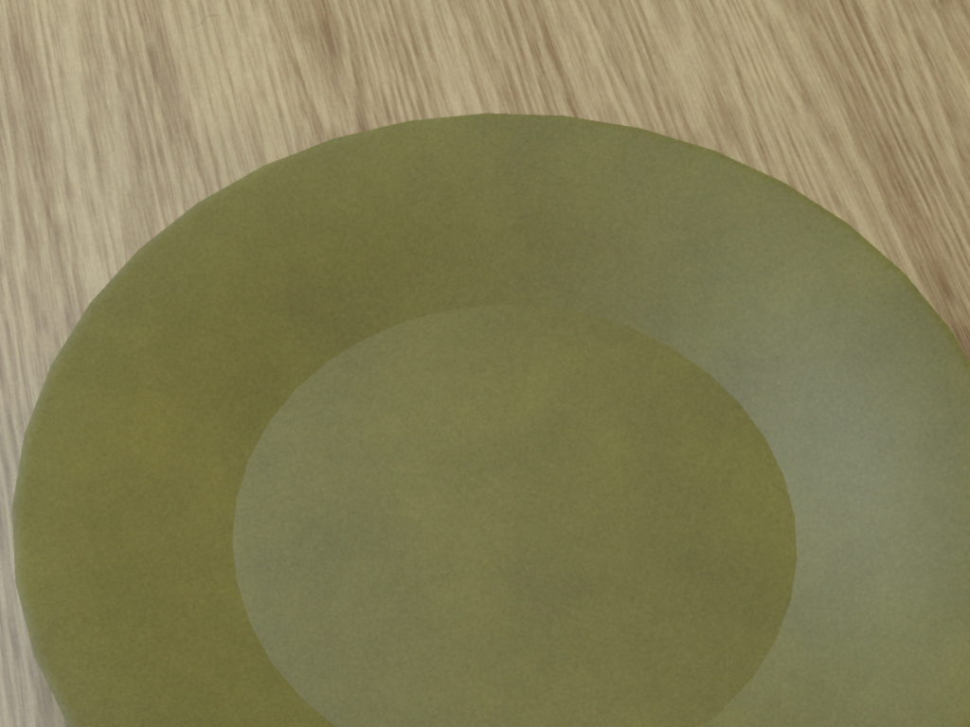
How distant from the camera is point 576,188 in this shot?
2.291 feet

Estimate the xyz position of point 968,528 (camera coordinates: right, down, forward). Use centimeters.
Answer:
(12.7, 4.3, 62.7)

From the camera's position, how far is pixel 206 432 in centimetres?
65.5

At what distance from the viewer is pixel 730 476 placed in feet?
2.149

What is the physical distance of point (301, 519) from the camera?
0.644 metres

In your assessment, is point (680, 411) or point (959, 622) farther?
point (680, 411)

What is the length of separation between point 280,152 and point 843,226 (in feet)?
0.565

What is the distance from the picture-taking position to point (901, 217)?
71.6cm

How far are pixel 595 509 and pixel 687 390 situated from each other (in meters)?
0.048

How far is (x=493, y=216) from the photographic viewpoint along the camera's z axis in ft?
2.286

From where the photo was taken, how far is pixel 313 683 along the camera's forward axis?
2.016 feet

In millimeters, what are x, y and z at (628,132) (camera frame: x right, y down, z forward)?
(42, -68, 702)

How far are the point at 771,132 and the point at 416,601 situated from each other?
20.1 centimetres

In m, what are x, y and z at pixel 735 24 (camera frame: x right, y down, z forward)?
(0.080, -0.108, 0.763)

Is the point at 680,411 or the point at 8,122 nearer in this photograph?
the point at 680,411

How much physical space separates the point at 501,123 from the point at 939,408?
154 mm

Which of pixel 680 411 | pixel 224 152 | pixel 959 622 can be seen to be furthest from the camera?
pixel 224 152

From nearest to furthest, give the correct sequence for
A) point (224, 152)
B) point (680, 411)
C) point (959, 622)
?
point (959, 622)
point (680, 411)
point (224, 152)

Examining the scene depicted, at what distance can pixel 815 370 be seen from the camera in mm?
669

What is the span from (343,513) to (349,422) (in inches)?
1.18

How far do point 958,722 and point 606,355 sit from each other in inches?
5.98

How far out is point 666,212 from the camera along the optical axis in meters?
0.694
